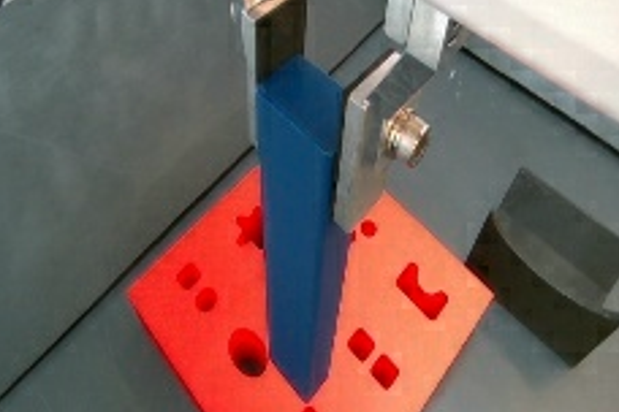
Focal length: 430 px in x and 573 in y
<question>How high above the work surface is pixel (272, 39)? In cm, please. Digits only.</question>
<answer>28.8</answer>
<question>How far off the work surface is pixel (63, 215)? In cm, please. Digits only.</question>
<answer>5.8</answer>
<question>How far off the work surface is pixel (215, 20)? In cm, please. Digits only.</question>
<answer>8.8</answer>
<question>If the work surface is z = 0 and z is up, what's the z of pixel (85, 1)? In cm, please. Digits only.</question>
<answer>14.1</answer>
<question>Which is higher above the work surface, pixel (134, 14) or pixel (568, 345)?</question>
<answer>pixel (134, 14)</answer>
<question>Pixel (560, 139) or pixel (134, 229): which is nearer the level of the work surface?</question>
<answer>pixel (560, 139)</answer>
